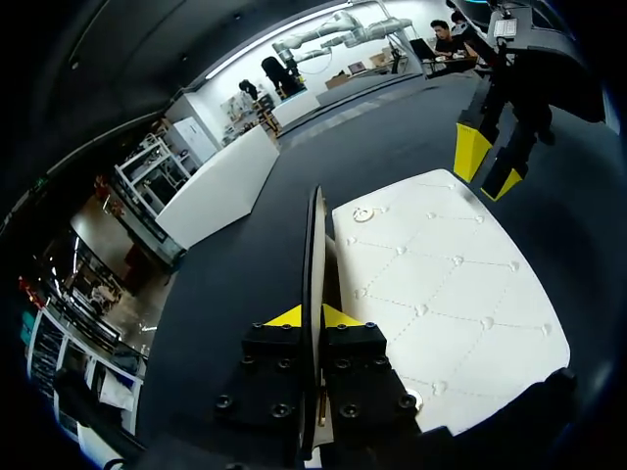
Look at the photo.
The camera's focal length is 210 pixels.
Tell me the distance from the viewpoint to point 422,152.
305 millimetres
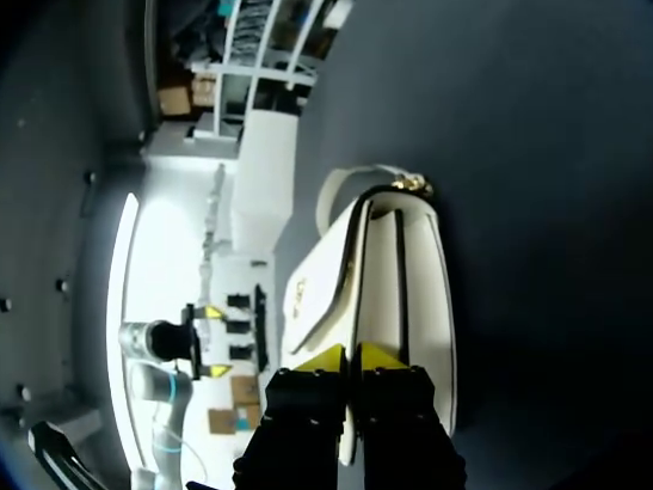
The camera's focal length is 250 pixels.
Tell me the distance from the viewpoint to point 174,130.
3097 millimetres
